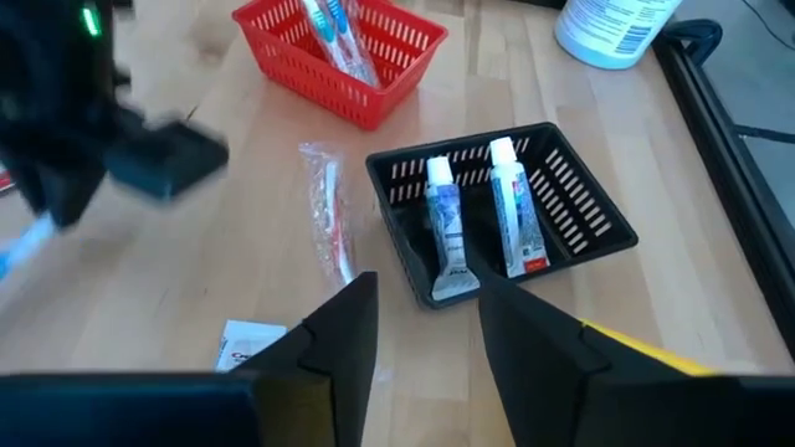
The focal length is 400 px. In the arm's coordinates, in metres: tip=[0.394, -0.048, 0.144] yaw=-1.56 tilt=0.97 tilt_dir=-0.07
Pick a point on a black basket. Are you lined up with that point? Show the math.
Black basket: at (586, 230)
Where the gripper would land, going straight down: (380, 401)
Gap right in the picture ~ 0.144 m
Gap up in the picture ~ 0.113 m
Picture right, in the arm's axes = (cos(yaw), sin(yaw)) = (cos(-1.56), sin(-1.56)) = (0.011, -1.000)
Picture up, in the arm's axes = (-sin(yaw), cos(yaw)) = (1.000, 0.011)
Move = gap right * picture right + gap up * picture up = 0.144 * (0.011, -1.000) + 0.113 * (1.000, 0.011) = (0.115, -0.143) m
Target = tip + move = (0.394, -0.048) + (0.115, -0.143) = (0.509, -0.191) m
Distance to move = sqrt(0.115**2 + (-0.143)**2) = 0.184 m
Lined up (within 0.02 m)? 0.184 >= 0.02, so no
